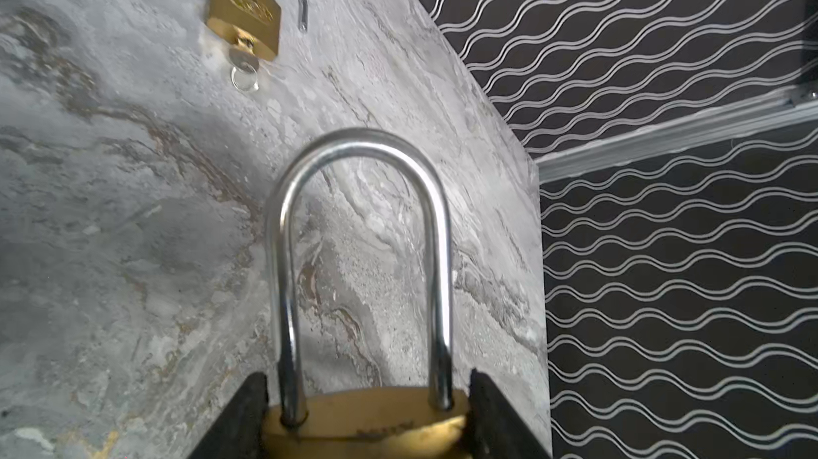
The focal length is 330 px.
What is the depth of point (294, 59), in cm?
26.4
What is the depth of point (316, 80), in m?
0.28
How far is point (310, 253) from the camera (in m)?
0.24
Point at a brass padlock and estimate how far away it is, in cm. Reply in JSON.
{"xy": [405, 457], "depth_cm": 7.1}
